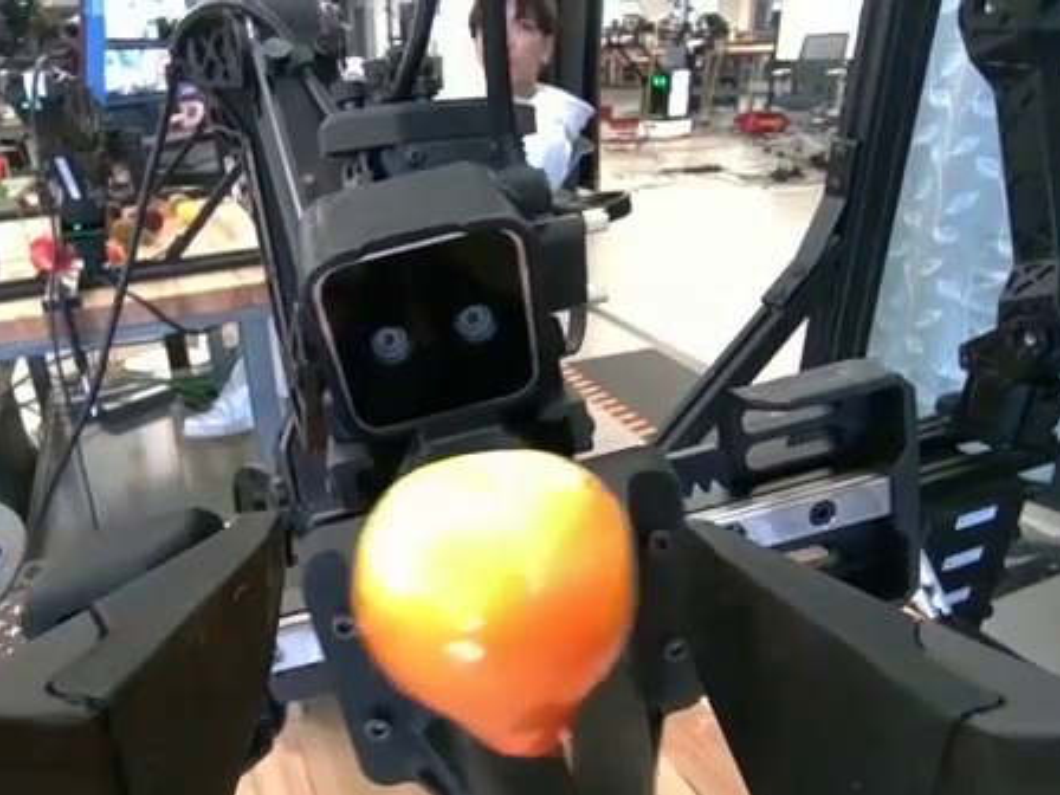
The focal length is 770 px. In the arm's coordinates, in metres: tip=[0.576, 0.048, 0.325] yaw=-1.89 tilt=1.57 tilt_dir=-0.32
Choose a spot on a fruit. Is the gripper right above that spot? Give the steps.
Fruit: pixel (493, 559)
Going straight down, the gripper lands at: (507, 762)
Offset right in the picture ≈ -0.001 m
Offset up in the picture ≈ -0.020 m (as if seen from straight overhead; perspective puts the point's pixel above the landing spot)
Picture right, in the arm's axes = (cos(yaw), sin(yaw)) = (cos(-1.89), sin(-1.89)) = (-0.314, -0.949)
Picture up, in the arm's axes = (-sin(yaw), cos(yaw)) = (0.949, -0.314)
Move = offset right × picture right + offset up × picture up = -0.001 × (-0.314, -0.949) + (-0.020) × (0.949, -0.314) = (-0.019, 0.007) m
Goal = tip + move = (0.576, 0.048) + (-0.019, 0.007) = (0.557, 0.055) m
Length of the move = √((-0.019)² + 0.007²) = 0.02025 m
Lined up (within 0.02 m)? 0.02025 ≥ 0.02, so no
